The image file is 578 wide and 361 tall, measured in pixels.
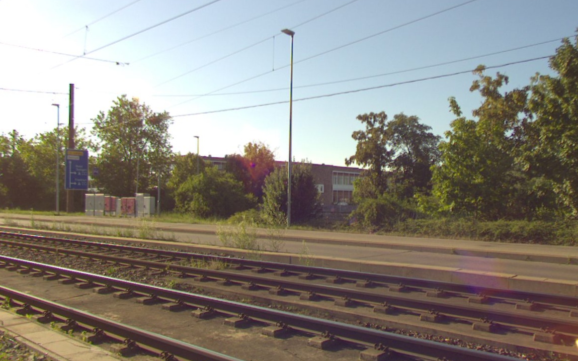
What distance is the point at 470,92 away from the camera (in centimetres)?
2883

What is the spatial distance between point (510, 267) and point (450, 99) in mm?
8144

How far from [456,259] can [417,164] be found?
3028 cm

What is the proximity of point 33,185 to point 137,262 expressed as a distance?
238 feet

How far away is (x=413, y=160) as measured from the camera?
41139 millimetres

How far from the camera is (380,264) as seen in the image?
12150 millimetres

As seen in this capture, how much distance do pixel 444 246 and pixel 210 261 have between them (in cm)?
759

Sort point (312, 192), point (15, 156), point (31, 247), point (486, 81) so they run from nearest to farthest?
1. point (31, 247)
2. point (312, 192)
3. point (486, 81)
4. point (15, 156)

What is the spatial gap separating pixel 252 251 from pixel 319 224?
26.6 ft

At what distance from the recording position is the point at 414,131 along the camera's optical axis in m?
44.2

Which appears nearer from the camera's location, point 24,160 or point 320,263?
point 320,263

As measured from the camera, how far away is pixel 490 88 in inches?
1117

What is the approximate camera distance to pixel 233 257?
12.9 meters

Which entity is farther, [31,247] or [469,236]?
[31,247]

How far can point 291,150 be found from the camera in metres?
22.4

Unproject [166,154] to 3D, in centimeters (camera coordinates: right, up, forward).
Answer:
(-1541, 323, 6382)

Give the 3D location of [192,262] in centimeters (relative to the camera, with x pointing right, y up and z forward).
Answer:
(-231, -193, 1210)

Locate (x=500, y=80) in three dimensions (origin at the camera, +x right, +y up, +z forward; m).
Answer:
(11.83, 5.47, 27.89)

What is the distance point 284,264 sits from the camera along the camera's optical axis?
1165 centimetres

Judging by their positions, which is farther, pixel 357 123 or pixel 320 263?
pixel 357 123

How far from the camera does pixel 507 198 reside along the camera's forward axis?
702 inches

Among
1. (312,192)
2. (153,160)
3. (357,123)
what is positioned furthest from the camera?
(153,160)

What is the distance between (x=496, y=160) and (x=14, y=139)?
2952 inches
